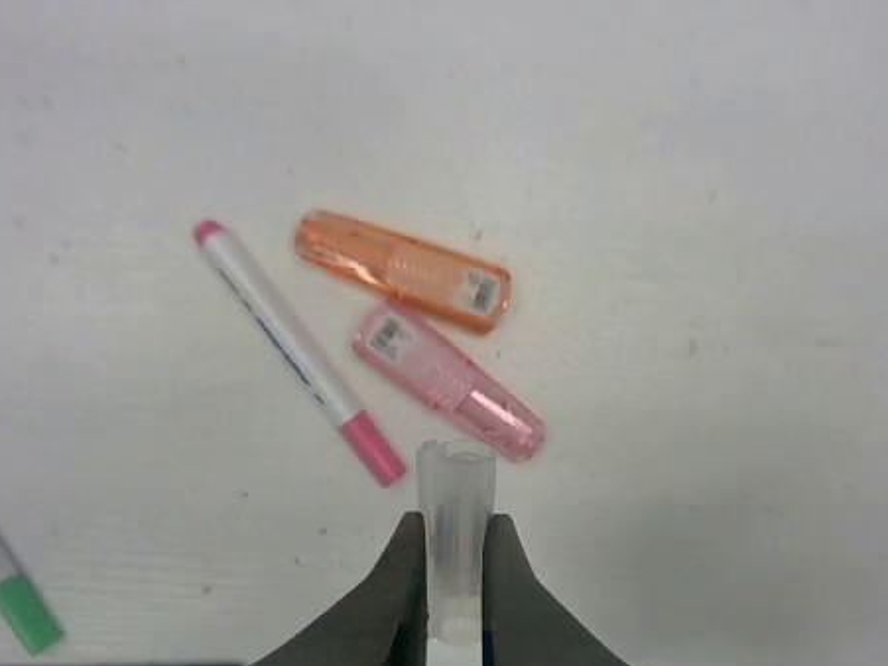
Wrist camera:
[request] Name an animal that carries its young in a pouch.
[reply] A wombat carries its young in a pouch.
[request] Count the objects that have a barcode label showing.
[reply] two
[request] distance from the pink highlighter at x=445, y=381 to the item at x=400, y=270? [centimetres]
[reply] 4.5
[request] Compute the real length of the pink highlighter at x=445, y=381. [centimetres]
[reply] 8.4
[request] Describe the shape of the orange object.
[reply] long, flat and rounded at the ends
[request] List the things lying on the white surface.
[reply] white pen with pink ends, translucent orange item, translucent pink item, green-ended marker
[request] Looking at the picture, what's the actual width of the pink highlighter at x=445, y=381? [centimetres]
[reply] 2.4
